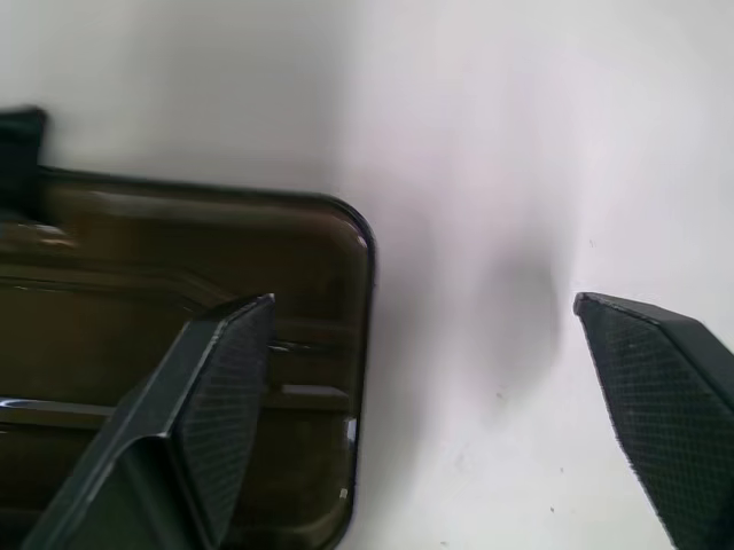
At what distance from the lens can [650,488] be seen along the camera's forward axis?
0.242ft

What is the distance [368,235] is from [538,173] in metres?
0.047

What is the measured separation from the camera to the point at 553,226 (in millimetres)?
115

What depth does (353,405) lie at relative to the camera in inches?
4.31

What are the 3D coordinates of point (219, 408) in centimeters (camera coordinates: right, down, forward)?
(-2.2, 2.0, 6.9)

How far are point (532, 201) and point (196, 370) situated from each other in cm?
9.1

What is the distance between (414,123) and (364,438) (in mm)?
80

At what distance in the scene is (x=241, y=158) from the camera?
4.34 inches

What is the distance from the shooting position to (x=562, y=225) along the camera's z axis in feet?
0.379

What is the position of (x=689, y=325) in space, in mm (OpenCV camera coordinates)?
(52, 8, 71)

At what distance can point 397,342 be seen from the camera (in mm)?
111

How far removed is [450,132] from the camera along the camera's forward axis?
11.6 cm

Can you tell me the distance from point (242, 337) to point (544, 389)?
7.8cm

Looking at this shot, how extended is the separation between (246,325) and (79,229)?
0.055 m

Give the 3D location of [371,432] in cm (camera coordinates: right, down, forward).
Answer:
(0.2, 3.9, 11.0)

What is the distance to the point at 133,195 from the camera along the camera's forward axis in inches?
4.16

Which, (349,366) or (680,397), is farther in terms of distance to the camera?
(349,366)

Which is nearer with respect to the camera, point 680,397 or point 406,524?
point 680,397

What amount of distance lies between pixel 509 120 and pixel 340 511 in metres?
0.106

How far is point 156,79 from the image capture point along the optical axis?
11.2 centimetres

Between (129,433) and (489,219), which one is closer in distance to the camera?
(129,433)
